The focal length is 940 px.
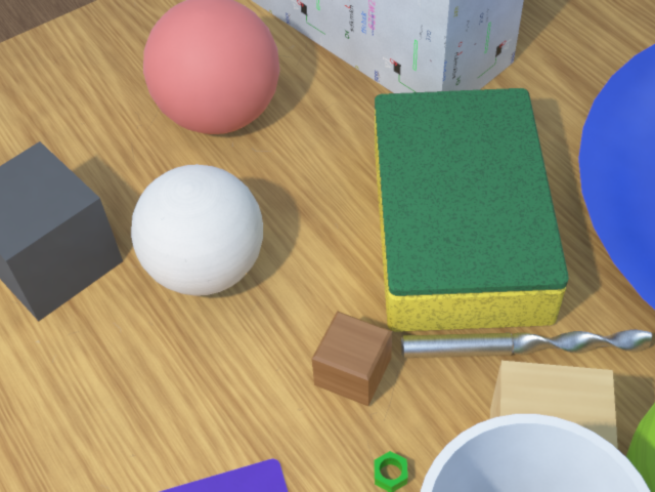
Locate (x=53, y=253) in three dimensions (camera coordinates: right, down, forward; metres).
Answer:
(-0.116, 0.003, 0.397)

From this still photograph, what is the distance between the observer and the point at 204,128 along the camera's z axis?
453mm

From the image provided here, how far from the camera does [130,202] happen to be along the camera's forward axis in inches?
17.94

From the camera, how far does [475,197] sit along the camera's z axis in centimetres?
40.5

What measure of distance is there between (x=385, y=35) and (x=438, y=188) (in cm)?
10.1

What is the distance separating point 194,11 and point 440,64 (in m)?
0.119

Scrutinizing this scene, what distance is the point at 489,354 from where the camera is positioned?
1.290 ft

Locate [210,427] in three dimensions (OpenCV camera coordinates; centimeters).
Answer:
(-4.8, 7.4, 38.3)

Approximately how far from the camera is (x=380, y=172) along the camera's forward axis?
0.417 metres

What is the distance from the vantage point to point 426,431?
1.242 feet

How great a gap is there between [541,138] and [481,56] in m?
0.051

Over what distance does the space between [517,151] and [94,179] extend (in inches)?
8.11

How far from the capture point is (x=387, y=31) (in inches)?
18.27

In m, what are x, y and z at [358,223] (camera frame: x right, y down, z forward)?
(0.015, -0.010, 0.443)

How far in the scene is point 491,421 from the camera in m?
0.281

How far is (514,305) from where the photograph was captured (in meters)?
0.390

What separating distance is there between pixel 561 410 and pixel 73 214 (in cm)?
21.1
